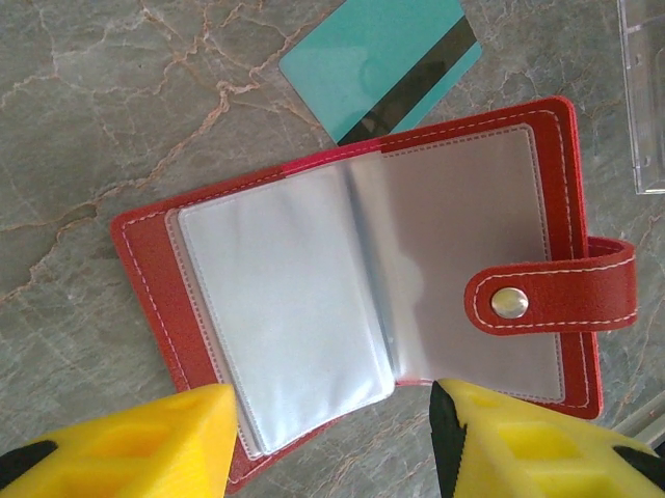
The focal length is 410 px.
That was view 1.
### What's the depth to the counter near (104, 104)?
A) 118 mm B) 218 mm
A)

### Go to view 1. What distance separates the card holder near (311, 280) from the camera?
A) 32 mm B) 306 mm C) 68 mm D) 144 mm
D)

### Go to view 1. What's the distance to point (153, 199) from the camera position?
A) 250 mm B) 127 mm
B)

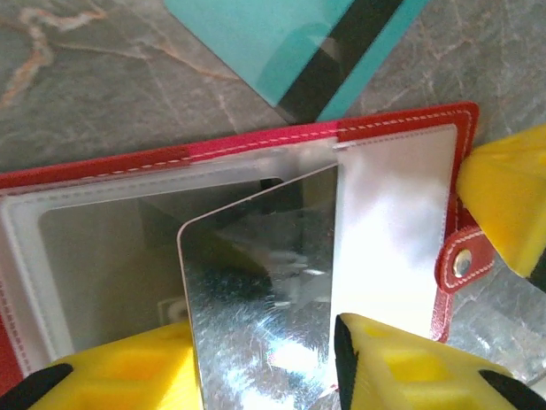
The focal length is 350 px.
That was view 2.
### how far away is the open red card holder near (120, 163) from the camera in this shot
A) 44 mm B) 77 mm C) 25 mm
B)

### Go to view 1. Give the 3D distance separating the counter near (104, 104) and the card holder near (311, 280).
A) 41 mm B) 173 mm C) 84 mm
C)

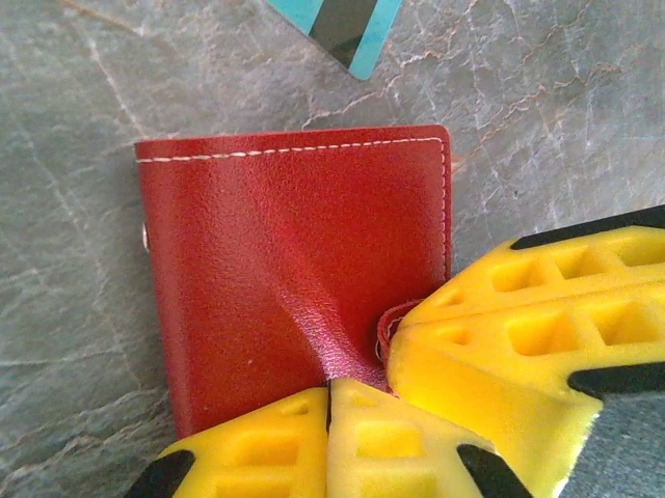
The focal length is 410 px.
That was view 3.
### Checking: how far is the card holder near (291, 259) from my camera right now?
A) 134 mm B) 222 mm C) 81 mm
C)

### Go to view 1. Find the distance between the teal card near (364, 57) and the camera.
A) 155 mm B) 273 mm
A)

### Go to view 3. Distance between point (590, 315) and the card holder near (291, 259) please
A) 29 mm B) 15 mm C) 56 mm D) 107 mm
C)

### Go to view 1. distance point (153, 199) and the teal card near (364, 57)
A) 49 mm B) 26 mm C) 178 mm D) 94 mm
D)

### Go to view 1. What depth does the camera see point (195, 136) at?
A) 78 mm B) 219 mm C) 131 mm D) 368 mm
C)

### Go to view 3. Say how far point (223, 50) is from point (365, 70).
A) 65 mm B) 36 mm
B)

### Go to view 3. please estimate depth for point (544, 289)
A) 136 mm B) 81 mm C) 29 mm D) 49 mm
B)

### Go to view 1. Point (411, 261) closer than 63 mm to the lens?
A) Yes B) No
B)

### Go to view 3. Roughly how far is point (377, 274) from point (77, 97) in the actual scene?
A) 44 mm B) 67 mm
B)

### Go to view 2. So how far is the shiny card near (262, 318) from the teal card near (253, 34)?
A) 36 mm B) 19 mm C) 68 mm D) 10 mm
C)

